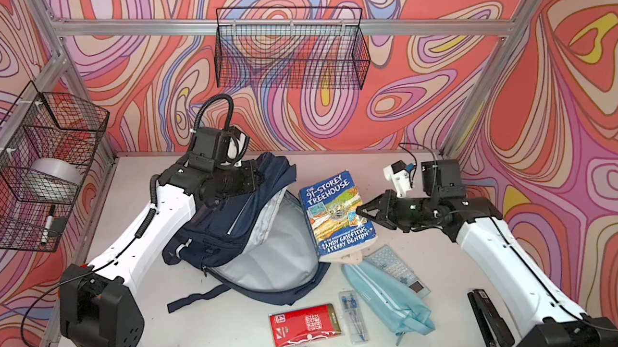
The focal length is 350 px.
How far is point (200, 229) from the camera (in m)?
0.909
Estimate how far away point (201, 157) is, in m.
0.639
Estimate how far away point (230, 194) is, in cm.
76.2
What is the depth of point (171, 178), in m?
0.589
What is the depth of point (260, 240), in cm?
77.0
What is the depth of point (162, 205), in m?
0.544
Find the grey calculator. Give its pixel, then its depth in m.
(385, 256), 0.966 m
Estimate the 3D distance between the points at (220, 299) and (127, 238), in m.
0.460
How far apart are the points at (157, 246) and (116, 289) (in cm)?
9.7
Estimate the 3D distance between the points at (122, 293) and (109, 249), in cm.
7.6
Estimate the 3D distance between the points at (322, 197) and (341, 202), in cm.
5.2
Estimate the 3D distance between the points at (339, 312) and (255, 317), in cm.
21.1
